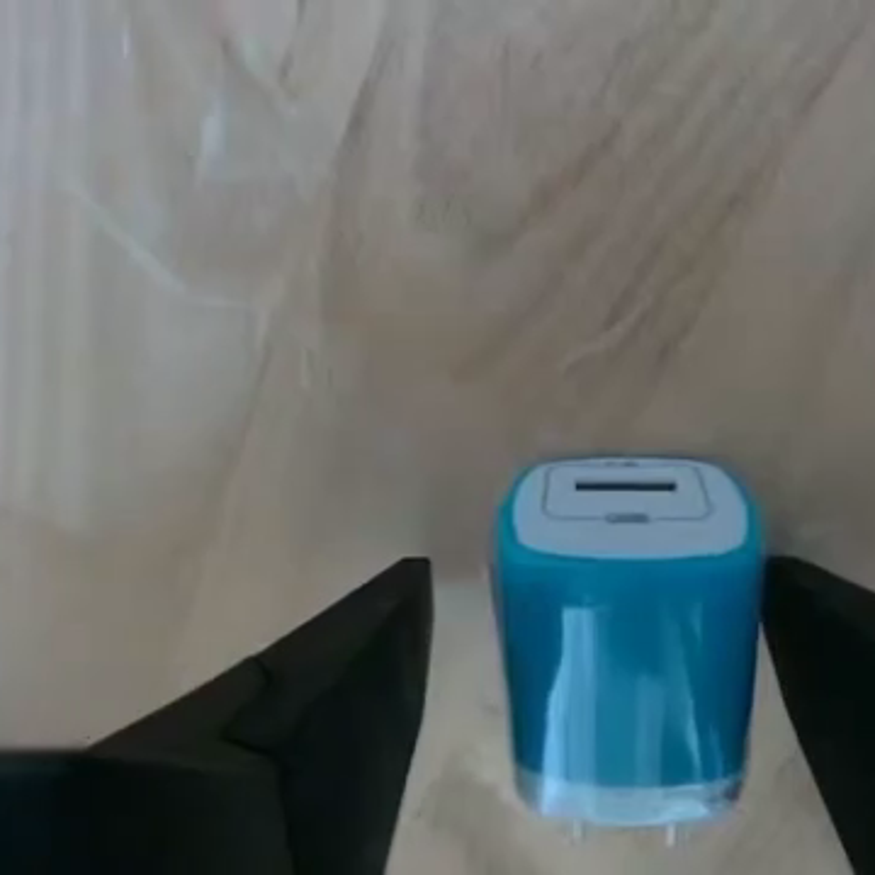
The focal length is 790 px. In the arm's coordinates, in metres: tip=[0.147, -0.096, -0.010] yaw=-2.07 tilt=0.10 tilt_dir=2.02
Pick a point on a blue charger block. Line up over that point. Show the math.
Blue charger block: at (633, 638)
Going straight down, the gripper lands at: (596, 582)
Error right in the picture ~ 0.003 m
Error up in the picture ~ 0.011 m (as if seen from straight overhead; perspective puts the point's pixel below the landing spot)
Picture right, in the arm's axes = (cos(yaw), sin(yaw)) = (cos(-2.07), sin(-2.07)) = (-0.479, -0.878)
Picture up, in the arm's axes = (-sin(yaw), cos(yaw)) = (0.878, -0.479)
Move = error right * picture right + error up * picture up = 0.003 * (-0.479, -0.878) + 0.011 * (0.878, -0.479) = (0.008, -0.008) m
Target = tip + move = (0.147, -0.096) + (0.008, -0.008) = (0.155, -0.104) m
Distance to move = sqrt(0.008**2 + (-0.008)**2) = 0.011 m
Lined up before the move (within 0.02 m)? 0.011 < 0.02, so yes
